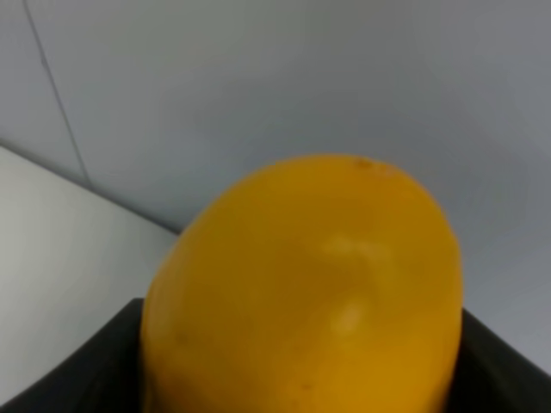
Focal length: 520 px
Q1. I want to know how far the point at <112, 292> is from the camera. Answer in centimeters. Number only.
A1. 34.6

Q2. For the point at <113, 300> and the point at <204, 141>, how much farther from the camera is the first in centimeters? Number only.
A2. 6.2

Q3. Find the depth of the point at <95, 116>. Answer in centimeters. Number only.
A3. 31.9

